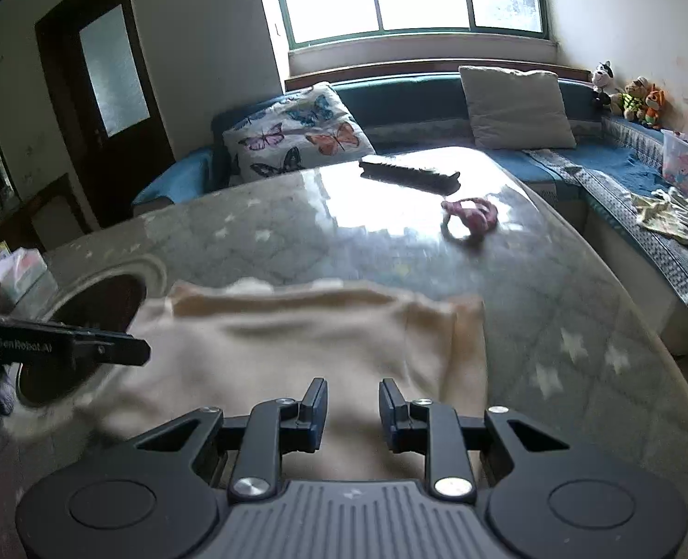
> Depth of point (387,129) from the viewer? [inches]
65.7 in
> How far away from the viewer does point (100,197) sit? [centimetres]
210.0 cm
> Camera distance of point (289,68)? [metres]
2.057 m
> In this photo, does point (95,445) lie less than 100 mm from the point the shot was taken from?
no
